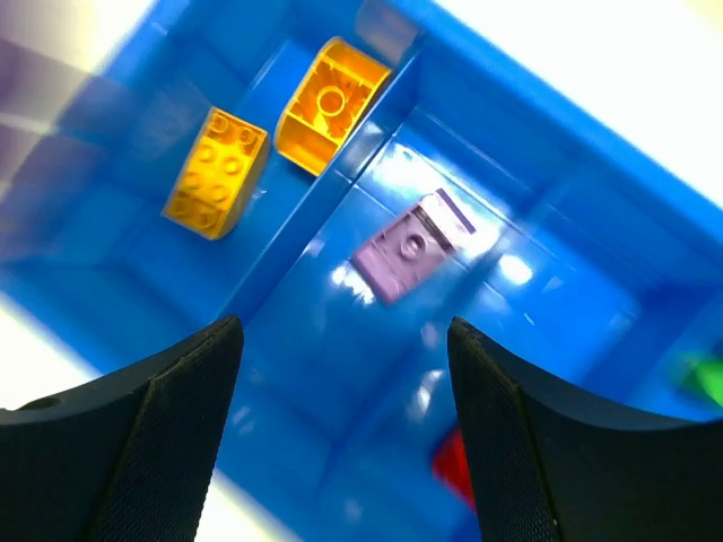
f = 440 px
<question>Reading the objects left to right like words in a sentence, does the yellow lego seen at 215,186 come after or before the purple lego seen at 402,254?</question>
<answer>before</answer>
<question>Passing an item from the spot of the purple lego seen at 402,254 to the spot of the yellow lego seen at 215,186, which image direction does it move: left or right?</question>
<answer>left</answer>
<question>To centre the blue tray seen at 589,268 in a zoomed-in view, which direction should the image itself be dragged, right or left?</question>
<answer>left</answer>
